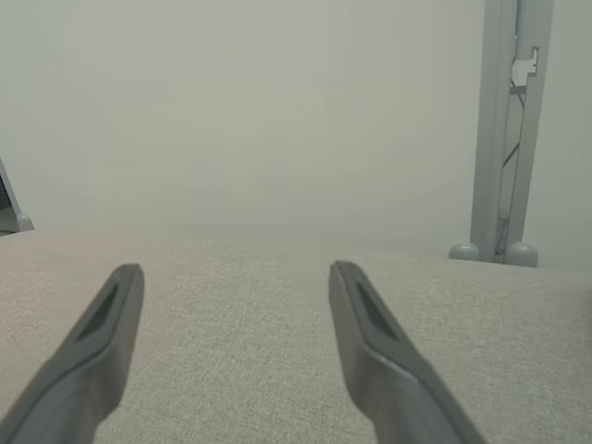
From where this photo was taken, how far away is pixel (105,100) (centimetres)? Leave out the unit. 80.7
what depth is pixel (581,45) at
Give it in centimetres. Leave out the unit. 56.6
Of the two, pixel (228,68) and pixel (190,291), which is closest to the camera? pixel (190,291)
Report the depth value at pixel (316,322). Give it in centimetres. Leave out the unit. 33.0
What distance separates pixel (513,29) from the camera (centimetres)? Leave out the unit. 58.0
